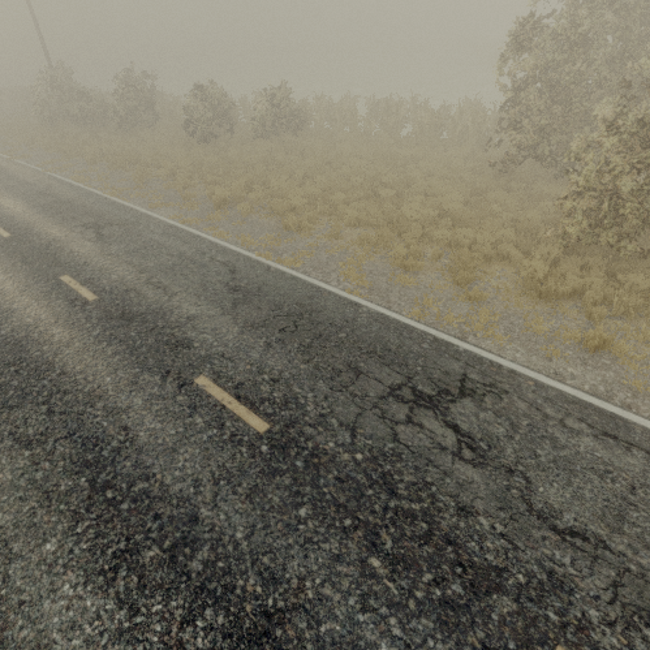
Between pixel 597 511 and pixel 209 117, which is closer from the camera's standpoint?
pixel 597 511

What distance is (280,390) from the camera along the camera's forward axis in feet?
22.6

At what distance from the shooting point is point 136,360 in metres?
7.77

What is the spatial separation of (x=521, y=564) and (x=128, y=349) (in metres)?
7.11

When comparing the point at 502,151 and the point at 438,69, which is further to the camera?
the point at 438,69

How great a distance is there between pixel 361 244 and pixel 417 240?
60.7 inches

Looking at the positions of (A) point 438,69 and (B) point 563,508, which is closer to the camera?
(B) point 563,508

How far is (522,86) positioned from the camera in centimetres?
1278

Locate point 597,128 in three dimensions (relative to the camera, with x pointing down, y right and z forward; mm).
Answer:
(-6278, 8674, 12616)

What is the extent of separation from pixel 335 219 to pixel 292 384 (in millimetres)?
7335

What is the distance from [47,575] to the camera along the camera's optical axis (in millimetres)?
4979

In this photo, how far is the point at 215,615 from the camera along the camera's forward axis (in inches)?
175

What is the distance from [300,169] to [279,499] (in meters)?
13.9

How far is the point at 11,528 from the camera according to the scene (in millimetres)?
5480

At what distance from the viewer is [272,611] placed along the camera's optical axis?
4417mm

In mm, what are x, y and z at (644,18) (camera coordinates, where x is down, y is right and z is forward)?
(-8827, 9193, 11210)

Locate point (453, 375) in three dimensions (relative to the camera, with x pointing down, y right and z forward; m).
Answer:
(0.83, 2.16, 6.91)

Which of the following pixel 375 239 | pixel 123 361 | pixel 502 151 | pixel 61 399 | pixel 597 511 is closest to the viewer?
pixel 597 511

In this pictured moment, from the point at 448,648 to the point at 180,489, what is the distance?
11.7 ft

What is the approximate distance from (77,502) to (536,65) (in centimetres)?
1471

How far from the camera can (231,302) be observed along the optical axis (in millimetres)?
9122

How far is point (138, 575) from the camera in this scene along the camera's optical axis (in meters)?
4.85

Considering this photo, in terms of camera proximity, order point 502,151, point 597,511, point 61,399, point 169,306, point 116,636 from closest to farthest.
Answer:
point 116,636, point 597,511, point 61,399, point 169,306, point 502,151
